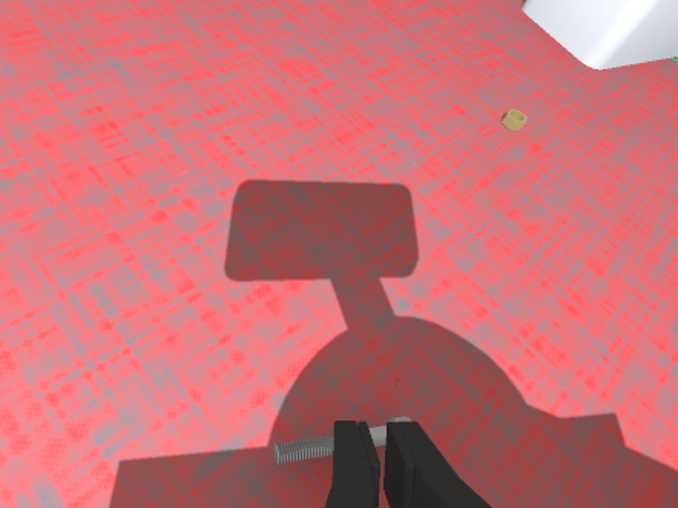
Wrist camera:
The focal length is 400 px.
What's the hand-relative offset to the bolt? Left by 1.3 cm, up by 0.1 cm, forward by 0.2 cm
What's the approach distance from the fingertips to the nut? 11.4 cm
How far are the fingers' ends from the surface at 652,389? 10.9 cm
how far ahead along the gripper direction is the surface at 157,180 5.4 cm
